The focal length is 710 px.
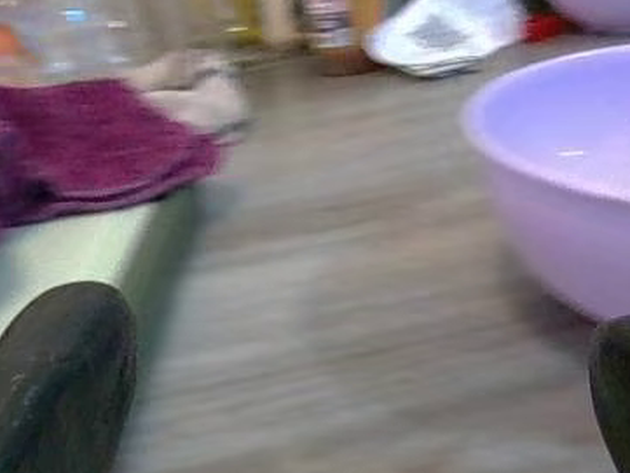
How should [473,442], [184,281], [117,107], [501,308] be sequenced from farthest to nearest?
[117,107] > [184,281] > [501,308] > [473,442]

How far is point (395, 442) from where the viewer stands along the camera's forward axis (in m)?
0.185

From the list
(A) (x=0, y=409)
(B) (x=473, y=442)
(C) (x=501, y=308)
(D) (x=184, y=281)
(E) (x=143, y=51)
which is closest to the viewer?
(A) (x=0, y=409)

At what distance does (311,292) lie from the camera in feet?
0.853

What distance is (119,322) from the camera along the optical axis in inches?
3.69

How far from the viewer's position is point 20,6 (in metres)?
0.571

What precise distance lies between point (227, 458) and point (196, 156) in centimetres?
16.5

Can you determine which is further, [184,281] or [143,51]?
[143,51]

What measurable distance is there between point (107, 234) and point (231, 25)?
1.306 feet

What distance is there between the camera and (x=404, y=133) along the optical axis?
40.1 centimetres

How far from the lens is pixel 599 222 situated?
15.7 centimetres

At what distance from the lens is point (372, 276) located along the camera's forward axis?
10.40 inches

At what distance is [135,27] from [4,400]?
1.735 ft

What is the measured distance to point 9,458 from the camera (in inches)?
2.44

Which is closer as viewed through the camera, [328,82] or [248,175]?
[248,175]

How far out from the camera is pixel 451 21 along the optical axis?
1.754ft

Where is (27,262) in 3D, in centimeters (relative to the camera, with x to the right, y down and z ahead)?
(-10.6, 1.0, 26.2)

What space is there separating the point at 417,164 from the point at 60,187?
16.7cm

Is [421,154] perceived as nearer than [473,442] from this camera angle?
No

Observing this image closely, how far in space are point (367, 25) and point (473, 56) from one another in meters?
0.079

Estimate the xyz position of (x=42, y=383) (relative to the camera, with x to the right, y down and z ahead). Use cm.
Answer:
(-2.8, 1.5, 7.1)

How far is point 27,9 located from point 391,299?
45.8 cm

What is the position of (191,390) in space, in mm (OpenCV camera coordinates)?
(-38, 48, 217)
